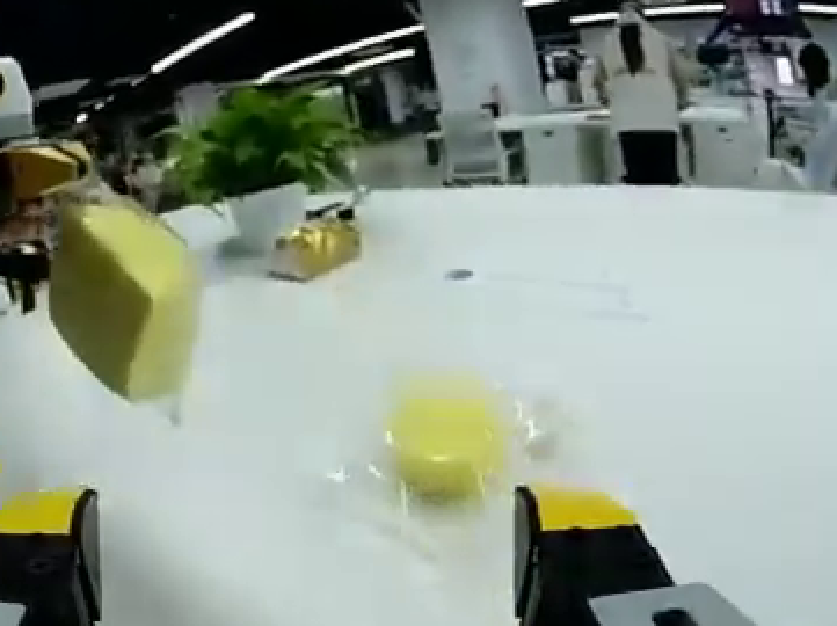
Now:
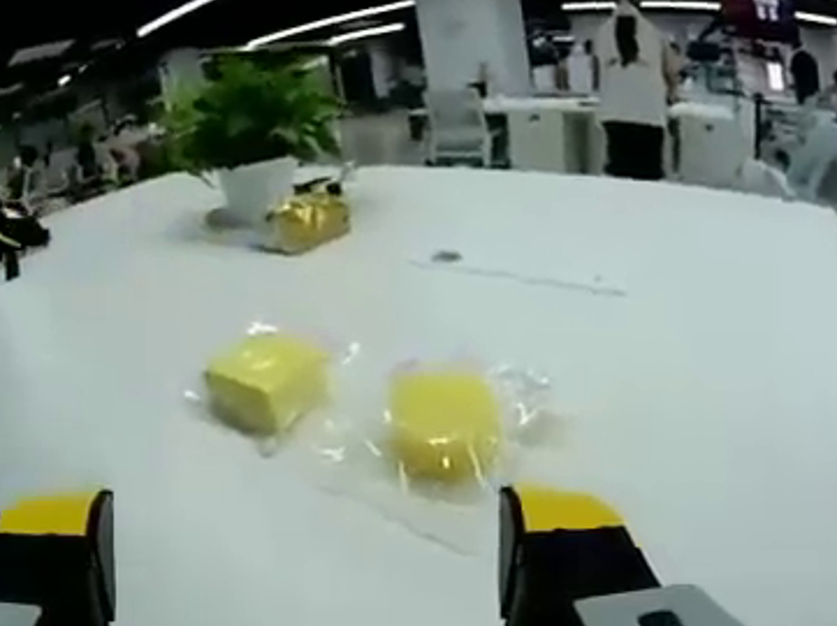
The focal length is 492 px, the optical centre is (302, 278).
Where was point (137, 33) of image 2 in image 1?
[152, 70]
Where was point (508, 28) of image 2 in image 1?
[518, 46]
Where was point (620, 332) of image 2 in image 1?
[634, 339]
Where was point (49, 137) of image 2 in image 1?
hidden
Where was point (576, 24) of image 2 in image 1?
[585, 37]
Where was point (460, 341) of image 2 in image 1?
[469, 358]
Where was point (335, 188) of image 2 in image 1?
[346, 213]
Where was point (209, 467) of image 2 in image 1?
[212, 490]
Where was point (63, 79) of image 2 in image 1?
[81, 117]
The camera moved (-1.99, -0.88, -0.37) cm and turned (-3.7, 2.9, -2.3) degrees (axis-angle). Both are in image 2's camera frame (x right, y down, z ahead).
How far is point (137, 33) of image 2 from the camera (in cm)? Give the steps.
Same point in image 1: (152, 70)
Lens distortion: too large to triangulate
Depth by eye ≈ 490.0 cm
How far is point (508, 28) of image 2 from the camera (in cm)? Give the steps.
Same point in image 1: (518, 46)
Lens distortion: too large to triangulate
Depth by eye ≈ 466.0 cm
